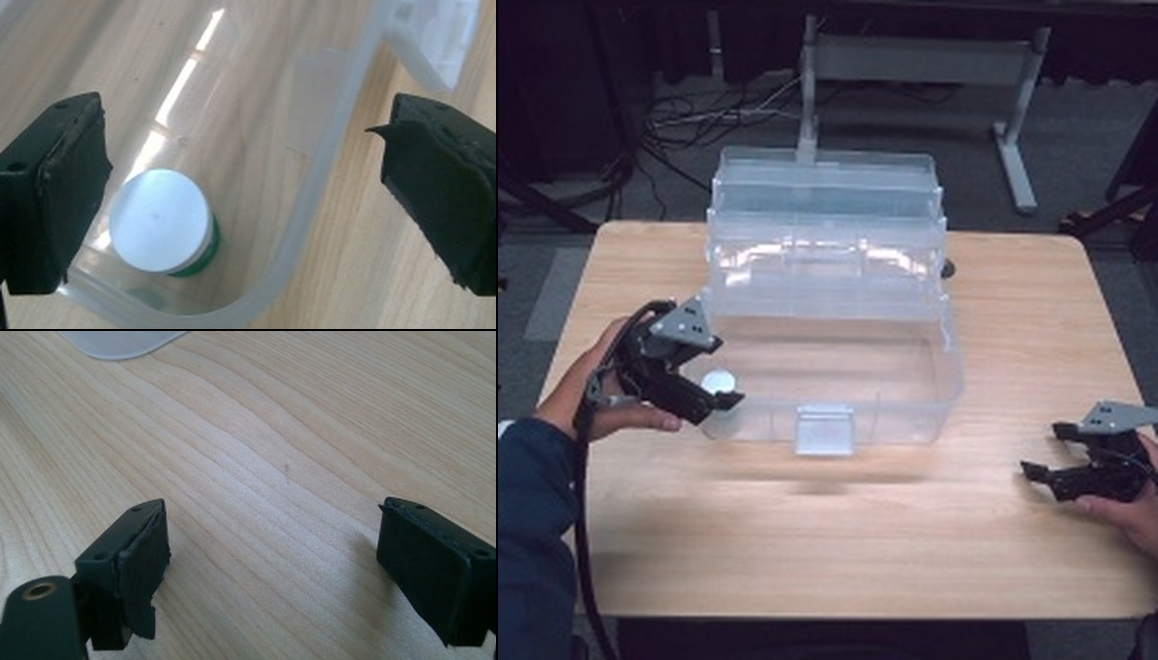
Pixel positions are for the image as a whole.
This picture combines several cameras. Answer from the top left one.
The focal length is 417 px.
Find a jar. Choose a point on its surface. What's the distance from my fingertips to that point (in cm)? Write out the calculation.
Where the fingertips would meet: at (251, 134), depth ~ 11.2 cm
Jar: at (163, 222), depth ~ 16.3 cm
Forward = object depth - fingertip depth = 16.3 - 11.2 = 5.1 cm
Right of the fingertips ~ -3.0 cm
Down from the fingertips ~ 3.6 cm
Total distance = sqrt(forward**2 + right**2 + down**2) = sqrt(5.1**2 + (-3.0)**2 + 3.6**2) = 6.9 cm
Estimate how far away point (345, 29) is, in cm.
25.4
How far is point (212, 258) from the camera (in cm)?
20.6
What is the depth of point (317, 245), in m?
0.207
